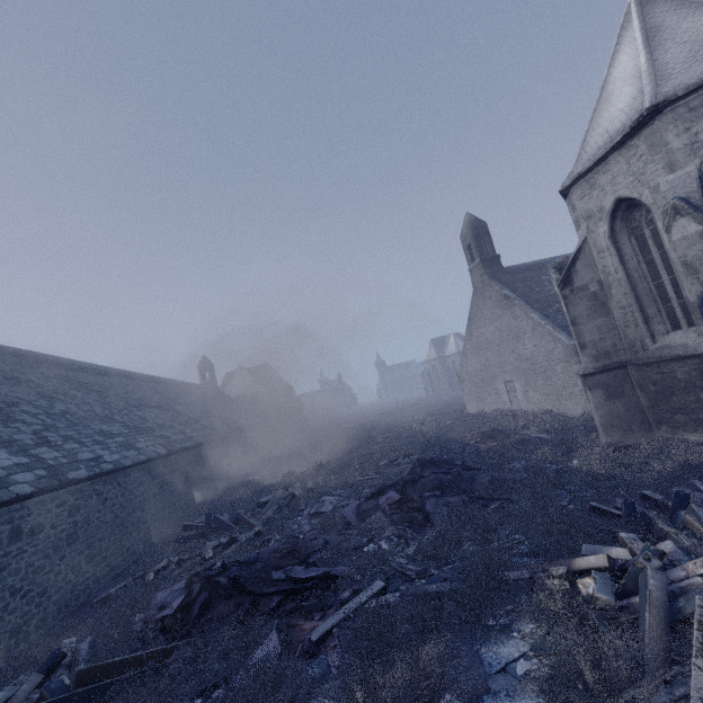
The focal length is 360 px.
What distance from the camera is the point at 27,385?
12.9 meters

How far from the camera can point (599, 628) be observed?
3.67 metres

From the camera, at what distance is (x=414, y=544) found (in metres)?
6.45

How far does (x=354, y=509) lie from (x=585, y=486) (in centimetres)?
520

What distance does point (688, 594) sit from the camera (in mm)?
3589

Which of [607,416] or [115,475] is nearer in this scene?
[607,416]

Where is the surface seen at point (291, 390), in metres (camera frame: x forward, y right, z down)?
(56.65, -9.50, 6.14)

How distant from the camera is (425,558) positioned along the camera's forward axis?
621cm

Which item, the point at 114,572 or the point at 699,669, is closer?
the point at 699,669

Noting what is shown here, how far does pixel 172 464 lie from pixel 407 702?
1427cm

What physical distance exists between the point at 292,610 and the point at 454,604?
8.23 ft

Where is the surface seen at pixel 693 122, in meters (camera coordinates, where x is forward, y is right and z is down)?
(7.45, 7.02, -4.71)

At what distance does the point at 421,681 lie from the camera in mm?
3501

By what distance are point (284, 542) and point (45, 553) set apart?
5179 millimetres

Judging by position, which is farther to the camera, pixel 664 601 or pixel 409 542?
pixel 409 542

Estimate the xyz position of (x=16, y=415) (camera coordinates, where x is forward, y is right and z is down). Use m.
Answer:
(10.38, -9.71, 1.85)

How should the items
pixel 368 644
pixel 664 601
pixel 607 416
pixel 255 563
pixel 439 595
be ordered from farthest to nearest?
pixel 607 416 > pixel 255 563 > pixel 439 595 > pixel 368 644 > pixel 664 601

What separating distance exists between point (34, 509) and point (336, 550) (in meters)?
6.65

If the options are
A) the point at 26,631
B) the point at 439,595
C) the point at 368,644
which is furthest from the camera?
the point at 26,631

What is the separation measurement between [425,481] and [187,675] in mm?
6008

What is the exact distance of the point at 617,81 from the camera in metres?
9.66

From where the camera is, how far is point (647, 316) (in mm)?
9230

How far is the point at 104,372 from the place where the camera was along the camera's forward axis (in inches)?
887
